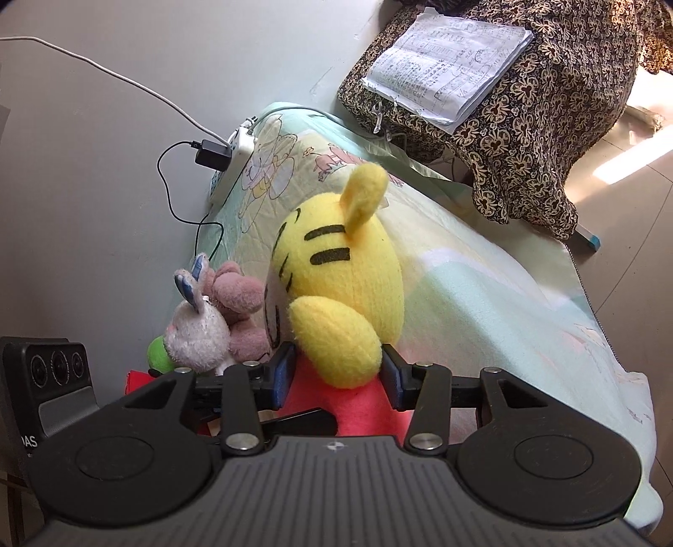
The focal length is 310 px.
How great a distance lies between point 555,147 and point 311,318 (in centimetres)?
47.2

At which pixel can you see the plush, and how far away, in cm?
(337, 274), 11.7 cm

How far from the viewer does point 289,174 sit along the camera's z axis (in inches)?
15.78

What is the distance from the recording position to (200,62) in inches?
20.05

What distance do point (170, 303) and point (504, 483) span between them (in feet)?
3.138

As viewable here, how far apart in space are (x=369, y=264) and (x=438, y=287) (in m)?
0.080

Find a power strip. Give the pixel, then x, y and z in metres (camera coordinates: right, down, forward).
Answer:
(236, 164), at (-0.201, -0.215, 0.577)

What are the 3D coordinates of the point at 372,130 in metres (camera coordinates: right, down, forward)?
(0.084, -0.337, 0.687)

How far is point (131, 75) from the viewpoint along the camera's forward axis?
0.457m

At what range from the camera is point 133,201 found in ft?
2.066

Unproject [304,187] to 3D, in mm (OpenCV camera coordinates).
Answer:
(-38, -98, 354)

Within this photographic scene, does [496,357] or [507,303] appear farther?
[507,303]

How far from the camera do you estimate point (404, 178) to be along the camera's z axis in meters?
0.600

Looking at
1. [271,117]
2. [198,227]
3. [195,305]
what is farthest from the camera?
[198,227]

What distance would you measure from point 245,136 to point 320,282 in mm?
563

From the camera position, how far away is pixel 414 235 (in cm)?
21.7

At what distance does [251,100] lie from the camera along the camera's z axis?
608 millimetres

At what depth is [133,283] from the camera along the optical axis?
752mm

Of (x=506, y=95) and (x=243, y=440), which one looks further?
(x=506, y=95)
